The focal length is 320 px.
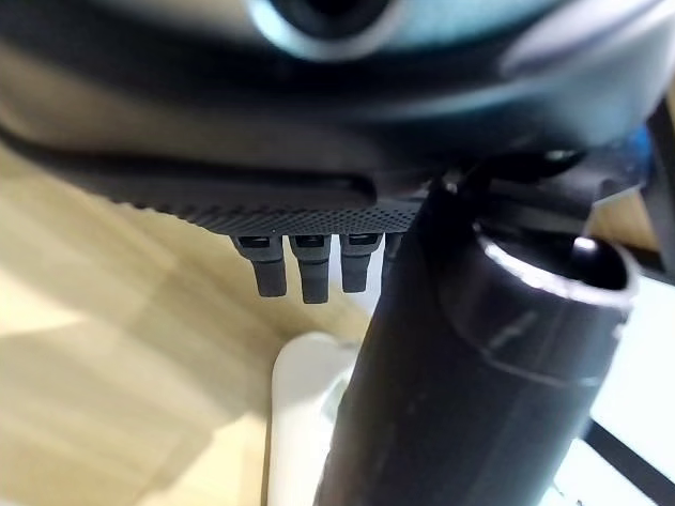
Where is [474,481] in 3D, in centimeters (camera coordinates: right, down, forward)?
(2.8, 4.7, 6.4)

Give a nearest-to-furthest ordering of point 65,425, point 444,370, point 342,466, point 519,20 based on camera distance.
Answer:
point 519,20, point 444,370, point 342,466, point 65,425

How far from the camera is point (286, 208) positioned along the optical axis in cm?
7.5

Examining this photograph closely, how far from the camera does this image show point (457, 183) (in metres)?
0.06

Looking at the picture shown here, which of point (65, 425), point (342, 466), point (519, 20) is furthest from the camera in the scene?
point (65, 425)

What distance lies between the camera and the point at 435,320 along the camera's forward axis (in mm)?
62

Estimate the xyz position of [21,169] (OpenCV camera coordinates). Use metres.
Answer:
(-0.164, -0.043, 0.176)

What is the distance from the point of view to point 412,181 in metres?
0.06

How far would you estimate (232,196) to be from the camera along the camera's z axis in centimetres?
6.3

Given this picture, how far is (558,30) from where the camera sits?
1.62 inches

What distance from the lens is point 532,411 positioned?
0.189ft

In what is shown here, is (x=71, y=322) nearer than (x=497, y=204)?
No

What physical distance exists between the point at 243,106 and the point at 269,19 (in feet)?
0.04

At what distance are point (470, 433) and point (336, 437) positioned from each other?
39mm

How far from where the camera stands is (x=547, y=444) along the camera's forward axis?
6.0cm

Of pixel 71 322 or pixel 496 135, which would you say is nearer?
pixel 496 135

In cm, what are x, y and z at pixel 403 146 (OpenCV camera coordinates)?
(1.1, -1.8, 5.5)

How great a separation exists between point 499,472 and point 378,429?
2.6 centimetres

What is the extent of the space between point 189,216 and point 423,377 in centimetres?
6.3

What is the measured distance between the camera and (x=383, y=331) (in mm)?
74

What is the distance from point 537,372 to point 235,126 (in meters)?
0.07

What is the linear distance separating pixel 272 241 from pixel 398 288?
0.247ft
